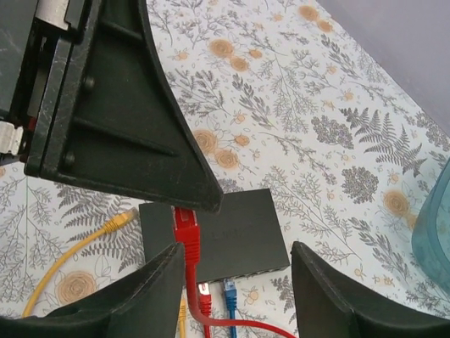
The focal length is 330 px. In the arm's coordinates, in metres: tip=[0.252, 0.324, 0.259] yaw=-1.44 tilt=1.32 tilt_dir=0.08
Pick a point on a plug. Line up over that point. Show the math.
Plug: at (186, 230)
Spot straight below the gripper: (199, 319)
Gap right in the image ≈ -0.023 m
Gap up in the image ≈ 0.016 m
Image right, in the arm's axes = (cos(yaw), sin(yaw)) = (cos(-1.44), sin(-1.44)) = (0.130, -0.991)
Image up, in the arm's axes = (-sin(yaw), cos(yaw)) = (0.991, 0.130)
Move = gap right * image right + gap up * image up = -0.023 * (0.130, -0.991) + 0.016 * (0.991, 0.130) = (0.013, 0.025) m
Target = tip + move = (0.252, 0.324) + (0.013, 0.025) = (0.265, 0.349) m
Distance to move = sqrt(0.013^2 + 0.025^2) = 0.028 m
Lined up to begin with (within 0.02 m)? 0.028 >= 0.02, so no
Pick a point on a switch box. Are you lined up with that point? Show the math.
Switch box: at (234, 222)
Spot straight below the gripper: (199, 319)
Gap right in the image ≈ 0.032 m
Gap up in the image ≈ 0.105 m
Image right, in the arm's axes = (cos(yaw), sin(yaw)) = (cos(-1.44), sin(-1.44)) = (0.130, -0.991)
Image up, in the arm's axes = (-sin(yaw), cos(yaw)) = (0.991, 0.130)
Move = gap right * image right + gap up * image up = 0.032 * (0.130, -0.991) + 0.105 * (0.991, 0.130) = (0.108, -0.018) m
Target = tip + move = (0.252, 0.324) + (0.108, -0.018) = (0.360, 0.306) m
Distance to move = sqrt(0.108^2 + (-0.018)^2) = 0.109 m
Lined up (within 0.02 m)? 0.109 >= 0.02, so no
